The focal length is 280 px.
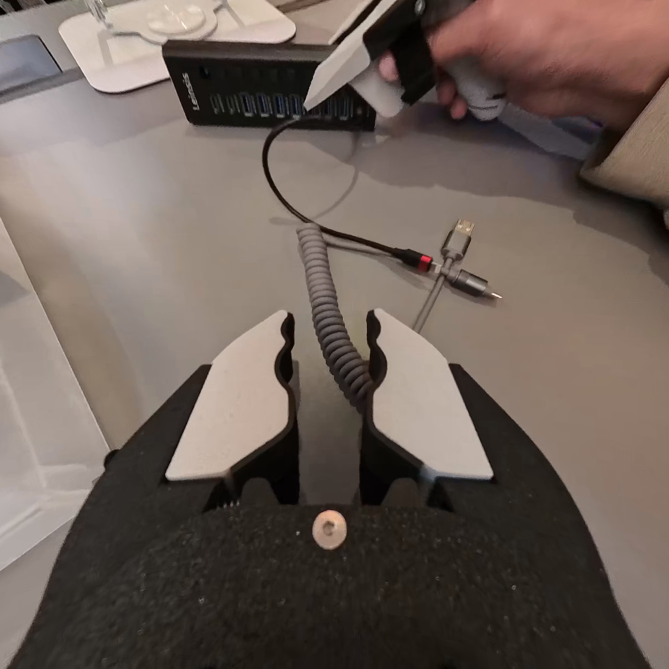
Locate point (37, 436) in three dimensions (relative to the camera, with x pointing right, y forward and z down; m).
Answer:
(-0.157, 0.148, 0.054)

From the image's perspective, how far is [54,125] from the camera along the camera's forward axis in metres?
0.251

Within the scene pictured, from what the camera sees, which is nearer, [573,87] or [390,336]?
[390,336]

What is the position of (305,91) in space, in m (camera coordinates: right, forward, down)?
(-0.023, 0.225, -0.195)

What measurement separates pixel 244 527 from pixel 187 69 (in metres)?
0.306

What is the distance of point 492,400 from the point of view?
0.079m

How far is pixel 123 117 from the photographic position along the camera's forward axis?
257 mm

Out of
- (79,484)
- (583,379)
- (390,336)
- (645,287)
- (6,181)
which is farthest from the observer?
(6,181)

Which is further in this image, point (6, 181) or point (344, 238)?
point (6, 181)

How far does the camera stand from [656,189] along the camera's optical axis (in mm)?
186

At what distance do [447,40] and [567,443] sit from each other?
9.93 inches

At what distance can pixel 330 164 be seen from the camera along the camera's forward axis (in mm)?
236

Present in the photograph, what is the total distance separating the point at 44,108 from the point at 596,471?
50.7 centimetres

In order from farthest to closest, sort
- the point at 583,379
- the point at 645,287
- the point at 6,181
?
the point at 6,181 → the point at 645,287 → the point at 583,379

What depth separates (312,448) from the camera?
149mm

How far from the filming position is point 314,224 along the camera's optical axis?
19.8 cm

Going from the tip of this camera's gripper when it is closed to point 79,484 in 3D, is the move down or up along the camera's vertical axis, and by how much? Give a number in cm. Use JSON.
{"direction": "down", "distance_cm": 8.5}

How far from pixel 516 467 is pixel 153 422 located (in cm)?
8.8

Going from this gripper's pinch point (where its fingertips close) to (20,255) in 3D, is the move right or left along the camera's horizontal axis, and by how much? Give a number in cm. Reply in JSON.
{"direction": "left", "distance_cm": 21.7}

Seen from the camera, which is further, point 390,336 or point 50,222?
point 50,222

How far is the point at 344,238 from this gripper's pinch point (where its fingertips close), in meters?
0.083

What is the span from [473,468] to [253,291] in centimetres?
16.2

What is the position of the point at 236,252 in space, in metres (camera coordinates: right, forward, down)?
(-0.070, 0.199, -0.058)

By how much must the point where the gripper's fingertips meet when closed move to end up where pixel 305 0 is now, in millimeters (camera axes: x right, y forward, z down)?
(-35, 209, -409)

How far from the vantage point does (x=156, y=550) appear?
0.047 meters

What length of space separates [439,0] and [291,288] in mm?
184

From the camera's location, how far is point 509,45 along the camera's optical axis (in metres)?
0.171
